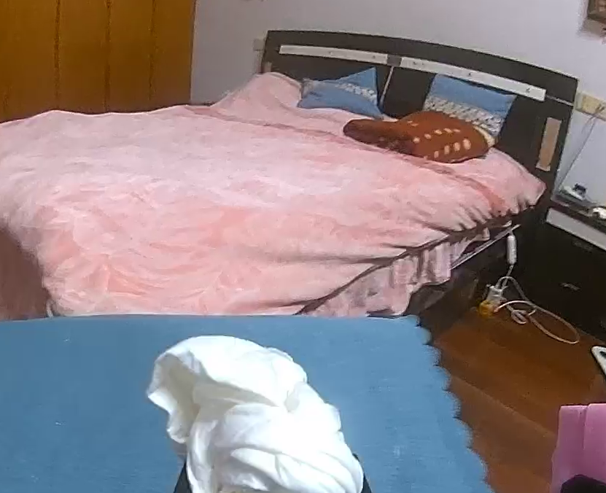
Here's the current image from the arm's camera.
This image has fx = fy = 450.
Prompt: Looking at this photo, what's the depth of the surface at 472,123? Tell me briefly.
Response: Seen from the camera, the surface at 472,123 lies at a depth of 6.1 feet.

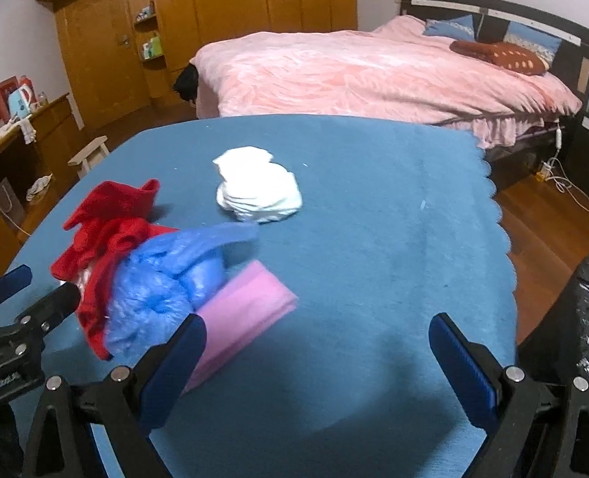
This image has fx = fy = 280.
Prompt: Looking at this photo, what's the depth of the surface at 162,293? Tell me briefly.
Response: Seen from the camera, the surface at 162,293 lies at a depth of 0.5 feet.

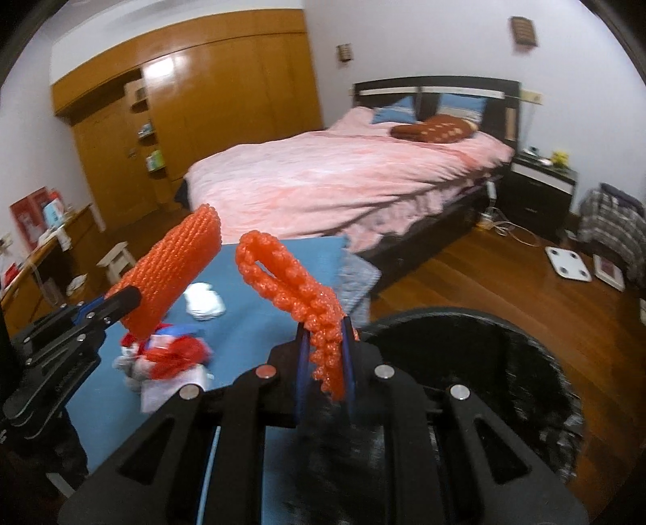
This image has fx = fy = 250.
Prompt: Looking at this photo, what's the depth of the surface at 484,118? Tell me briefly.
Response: Seen from the camera, the surface at 484,118 lies at a depth of 4.3 feet.

